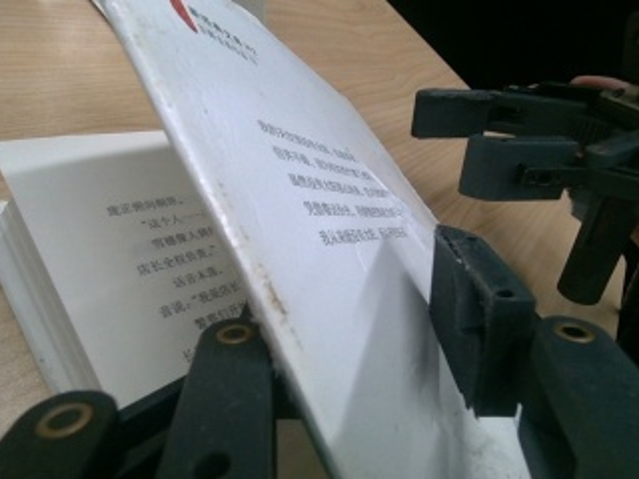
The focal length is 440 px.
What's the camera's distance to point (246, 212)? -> 77 millimeters, roughly.
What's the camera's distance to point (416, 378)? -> 93 millimeters, roughly.
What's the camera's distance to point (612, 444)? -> 47 millimeters, roughly.
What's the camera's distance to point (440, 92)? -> 216 millimeters, roughly.
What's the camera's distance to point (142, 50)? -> 78 millimeters, roughly.
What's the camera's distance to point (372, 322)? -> 92 millimeters, roughly.
